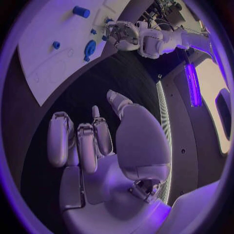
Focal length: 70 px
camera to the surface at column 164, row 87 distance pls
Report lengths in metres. It's 1.833 m away.
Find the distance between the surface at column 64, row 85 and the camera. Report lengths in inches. Somewhere near 9.2 in.
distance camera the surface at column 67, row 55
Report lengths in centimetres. Close to 14.0 cm.
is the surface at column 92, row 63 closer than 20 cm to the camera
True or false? False
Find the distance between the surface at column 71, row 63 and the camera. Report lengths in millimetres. 181 mm.
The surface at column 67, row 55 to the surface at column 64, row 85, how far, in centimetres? It's about 13.2 cm.
